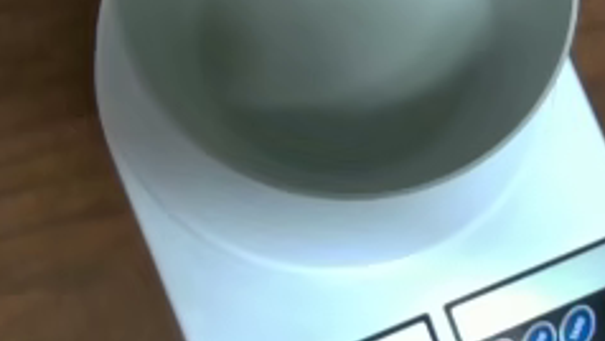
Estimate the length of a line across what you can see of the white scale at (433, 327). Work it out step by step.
True span ≈ 15.0 cm
Edges: (174, 304), (601, 133)
Apparent span = √((601 − 174)² + (304 − 133)²) = 460 px
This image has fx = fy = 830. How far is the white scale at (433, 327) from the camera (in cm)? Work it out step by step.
Distance from the camera = focal length × true span / apparent span = 830 × 15.0 / 460 = 27.1 cm
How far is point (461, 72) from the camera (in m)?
0.247
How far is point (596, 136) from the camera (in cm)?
27.6
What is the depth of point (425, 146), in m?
0.238
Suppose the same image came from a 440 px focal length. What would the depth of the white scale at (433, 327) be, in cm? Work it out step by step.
Distance from the camera = focal length × true span / apparent span = 440 × 15.0 / 460 = 14.3 cm
